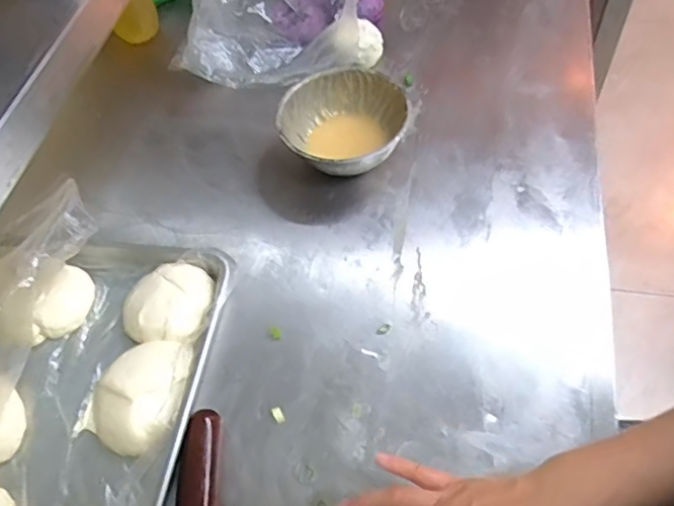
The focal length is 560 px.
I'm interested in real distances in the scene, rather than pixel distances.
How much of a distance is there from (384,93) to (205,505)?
0.538 metres

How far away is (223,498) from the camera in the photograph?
533 millimetres

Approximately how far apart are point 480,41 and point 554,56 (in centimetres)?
11.3

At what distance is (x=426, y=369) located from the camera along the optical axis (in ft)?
1.930

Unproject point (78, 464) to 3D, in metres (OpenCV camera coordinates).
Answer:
(-0.258, 0.211, 0.564)

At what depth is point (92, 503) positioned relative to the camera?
0.525 metres

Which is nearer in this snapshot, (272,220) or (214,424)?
(214,424)

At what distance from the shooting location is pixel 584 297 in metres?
0.624

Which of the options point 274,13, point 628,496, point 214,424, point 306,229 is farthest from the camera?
point 274,13

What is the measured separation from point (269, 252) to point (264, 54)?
1.106 feet

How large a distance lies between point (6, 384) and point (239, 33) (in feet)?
1.879

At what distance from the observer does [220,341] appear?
63.1cm

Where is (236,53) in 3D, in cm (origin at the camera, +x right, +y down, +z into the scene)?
(-15.0, -29.7, 83.8)

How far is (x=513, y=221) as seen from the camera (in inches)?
26.74

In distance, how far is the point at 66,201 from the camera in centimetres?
61.4

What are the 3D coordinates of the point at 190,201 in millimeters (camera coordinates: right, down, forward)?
(-200, -70, 773)

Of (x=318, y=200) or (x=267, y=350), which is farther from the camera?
(x=318, y=200)

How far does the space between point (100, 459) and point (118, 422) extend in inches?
1.89

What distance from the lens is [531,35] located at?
0.868 metres

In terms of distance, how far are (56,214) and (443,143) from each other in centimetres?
48.3

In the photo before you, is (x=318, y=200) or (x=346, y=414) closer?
(x=346, y=414)

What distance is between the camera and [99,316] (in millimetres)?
667

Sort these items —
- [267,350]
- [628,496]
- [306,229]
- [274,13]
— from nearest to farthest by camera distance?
[628,496], [267,350], [306,229], [274,13]
